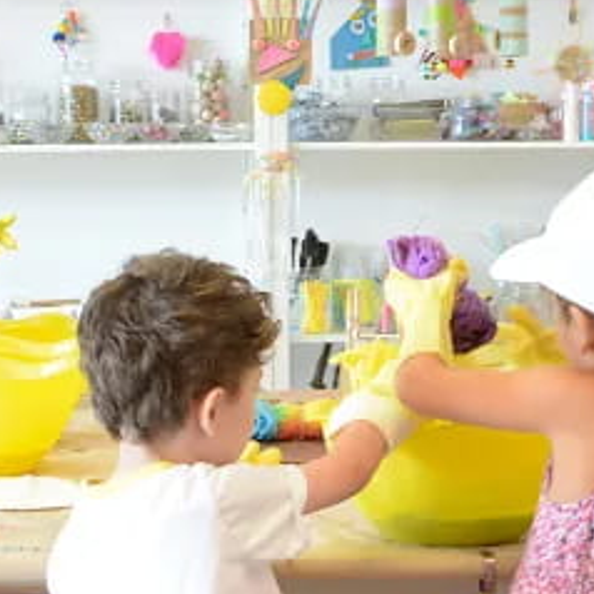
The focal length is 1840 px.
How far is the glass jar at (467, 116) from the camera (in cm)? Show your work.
Edges: (444, 121), (496, 121)
Physical size ≈ 10.6 cm
Apparent size = 496 - 444 = 52 px
Depth = focal length * physical size / apparent size = 1840 * 10.6 / 52 = 375.1 cm
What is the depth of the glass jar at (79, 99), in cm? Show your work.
Edges: (77, 44), (84, 142)
Physical size ≈ 19.9 cm
Apparent size = sqrt((84 - 77)^2 + (142 - 44)^2) = 98 px
Depth = focal length * physical size / apparent size = 1840 * 19.9 / 98 = 373.6 cm
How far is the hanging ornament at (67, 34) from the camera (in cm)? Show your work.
Edges: (81, 12), (52, 43)
Physical size ≈ 8.9 cm
Apparent size = sqrt((81 - 52)^2 + (43 - 12)^2) = 42 px
Depth = focal length * physical size / apparent size = 1840 * 8.9 / 42 = 389.9 cm
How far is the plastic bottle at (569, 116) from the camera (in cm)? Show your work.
Edges: (570, 82), (570, 143)
Physical size ≈ 12.4 cm
Apparent size = 143 - 82 = 61 px
Depth = focal length * physical size / apparent size = 1840 * 12.4 / 61 = 374.0 cm
